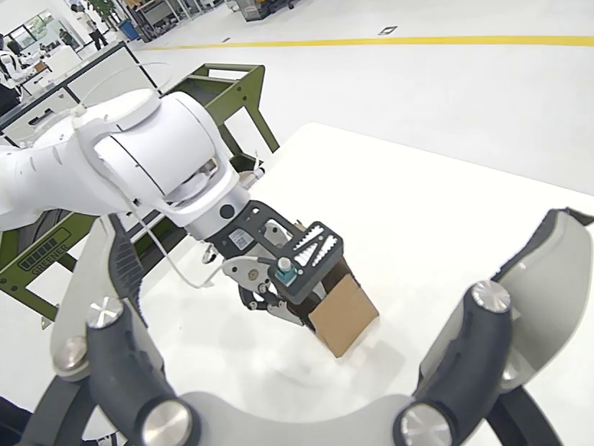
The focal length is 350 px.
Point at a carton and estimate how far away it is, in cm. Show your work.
Position in the image: (347, 318)
Edge pixels: (316, 335), (360, 286)
Size in the image = √((360 - 316)² + (335 - 286)²) = 66 px
Real size ≈ 7.8 cm
Distance = focal length × real size / size in the image = 350 × 7.8 / 66 = 41.4 cm
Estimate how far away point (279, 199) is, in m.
0.737
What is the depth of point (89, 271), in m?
0.094
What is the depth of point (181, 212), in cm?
32.9
